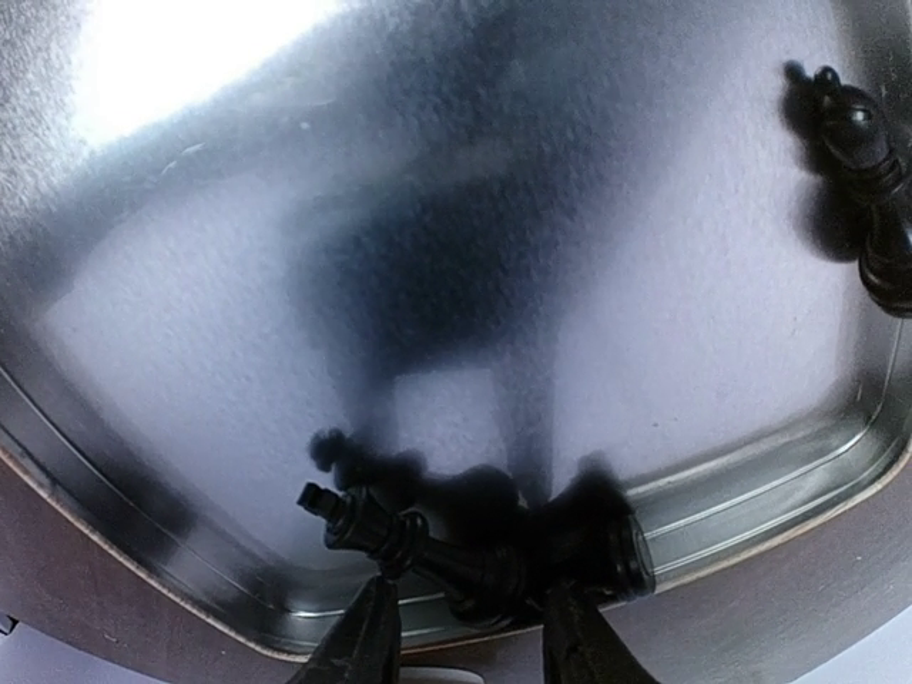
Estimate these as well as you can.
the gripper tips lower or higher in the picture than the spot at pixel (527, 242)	lower
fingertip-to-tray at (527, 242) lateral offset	right by 7 millimetres
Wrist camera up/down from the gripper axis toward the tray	up
